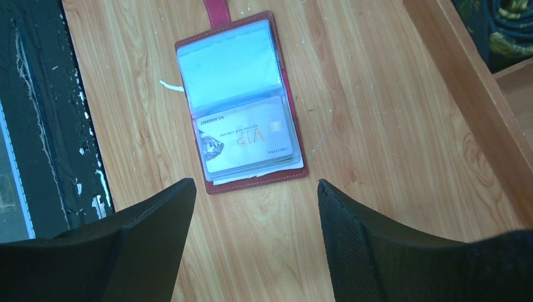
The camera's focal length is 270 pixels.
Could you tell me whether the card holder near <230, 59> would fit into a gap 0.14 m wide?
yes
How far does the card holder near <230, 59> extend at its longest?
0.157 m
